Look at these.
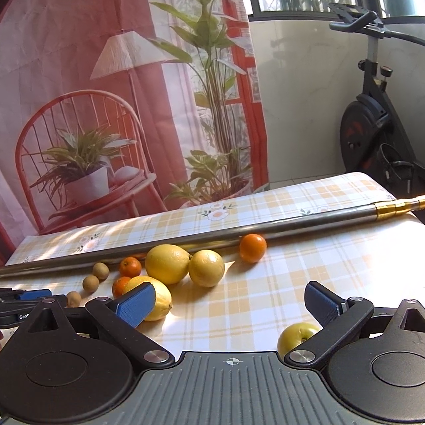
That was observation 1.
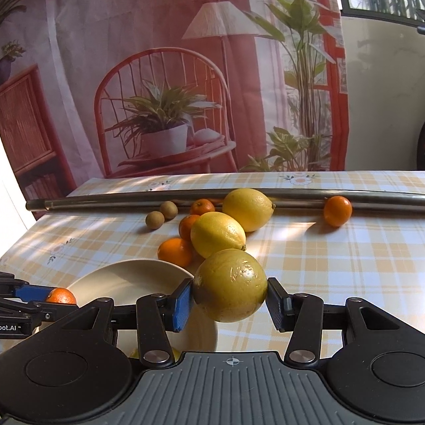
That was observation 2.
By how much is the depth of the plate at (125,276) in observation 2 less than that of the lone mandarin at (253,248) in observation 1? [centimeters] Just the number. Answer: 6.2
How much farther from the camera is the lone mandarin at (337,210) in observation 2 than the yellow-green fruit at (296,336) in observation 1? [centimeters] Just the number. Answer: 8.8
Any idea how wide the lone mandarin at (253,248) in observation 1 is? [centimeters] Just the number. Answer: 3.7
